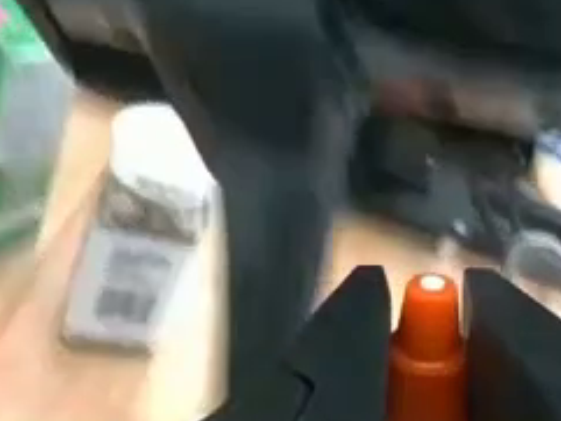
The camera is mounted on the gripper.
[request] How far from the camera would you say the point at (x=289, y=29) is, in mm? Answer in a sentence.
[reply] Measured from the camera, the point at (x=289, y=29) is 108 mm away.
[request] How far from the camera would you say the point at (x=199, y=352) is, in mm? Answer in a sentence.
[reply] Measured from the camera, the point at (x=199, y=352) is 367 mm away.
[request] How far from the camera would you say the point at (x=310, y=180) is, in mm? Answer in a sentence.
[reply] Measured from the camera, the point at (x=310, y=180) is 113 mm away.
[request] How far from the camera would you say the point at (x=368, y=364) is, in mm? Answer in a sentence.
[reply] Measured from the camera, the point at (x=368, y=364) is 75 mm away.
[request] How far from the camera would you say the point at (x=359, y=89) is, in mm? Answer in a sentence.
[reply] Measured from the camera, the point at (x=359, y=89) is 132 mm away.
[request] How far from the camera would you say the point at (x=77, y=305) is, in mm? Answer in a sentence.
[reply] Measured from the camera, the point at (x=77, y=305) is 324 mm away.
